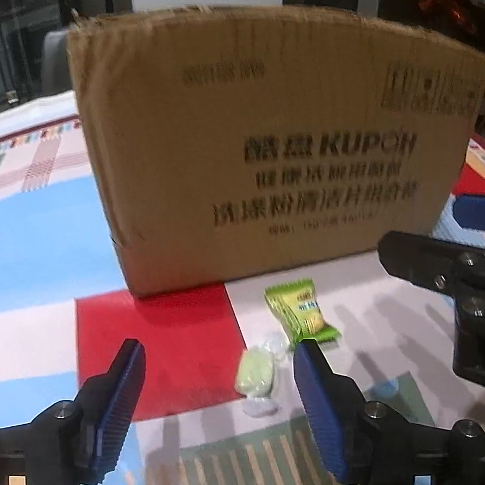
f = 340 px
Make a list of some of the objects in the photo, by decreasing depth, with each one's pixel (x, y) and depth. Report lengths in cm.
- gray chair: [55, 73], 67.2 cm
- green snack packet: [294, 304], 18.6 cm
- red cloth: [192, 340], 18.5 cm
- green wrapped candy: [254, 376], 16.0 cm

